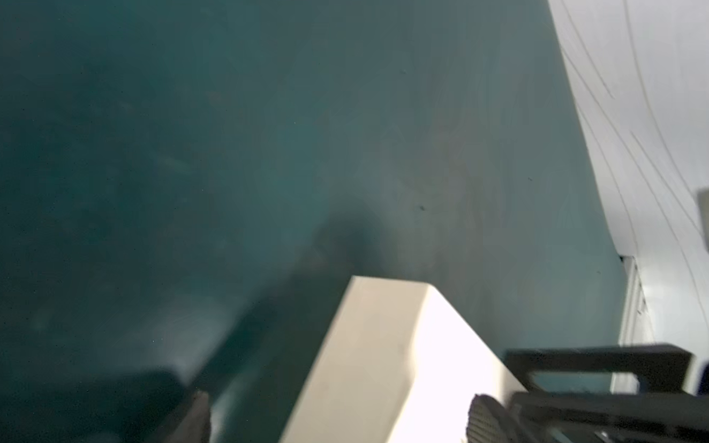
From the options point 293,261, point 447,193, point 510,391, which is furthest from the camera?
point 447,193

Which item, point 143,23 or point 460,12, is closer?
point 143,23

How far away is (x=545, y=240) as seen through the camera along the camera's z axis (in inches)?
10.22

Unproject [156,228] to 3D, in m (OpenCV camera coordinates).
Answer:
(-0.049, 0.002, 0.088)

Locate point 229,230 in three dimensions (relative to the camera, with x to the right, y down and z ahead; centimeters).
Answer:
(-3.6, 0.2, 10.1)

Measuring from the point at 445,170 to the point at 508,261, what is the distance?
79 mm

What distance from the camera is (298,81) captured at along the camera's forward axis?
0.12 m

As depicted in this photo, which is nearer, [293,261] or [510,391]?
[293,261]

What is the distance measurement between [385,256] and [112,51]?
0.349 ft

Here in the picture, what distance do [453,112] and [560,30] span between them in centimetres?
24.7

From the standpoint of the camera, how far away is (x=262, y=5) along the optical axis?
0.11m

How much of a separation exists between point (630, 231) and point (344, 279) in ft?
1.46

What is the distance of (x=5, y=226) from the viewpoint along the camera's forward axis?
6.9cm

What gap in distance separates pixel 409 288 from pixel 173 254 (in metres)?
0.07

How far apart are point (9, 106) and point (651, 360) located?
0.815ft

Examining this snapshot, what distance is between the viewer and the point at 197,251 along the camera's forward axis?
3.73 inches

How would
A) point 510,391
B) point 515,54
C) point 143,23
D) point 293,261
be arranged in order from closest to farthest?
point 143,23 → point 293,261 → point 510,391 → point 515,54

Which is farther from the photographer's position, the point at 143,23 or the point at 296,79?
the point at 296,79

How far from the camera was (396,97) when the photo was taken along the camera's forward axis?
6.02 inches

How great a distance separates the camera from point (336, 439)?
0.350 feet

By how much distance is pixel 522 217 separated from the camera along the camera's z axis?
9.24 inches

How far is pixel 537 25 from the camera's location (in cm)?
26.5

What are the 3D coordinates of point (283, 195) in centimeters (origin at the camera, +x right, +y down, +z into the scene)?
(-2.3, -0.8, 11.4)
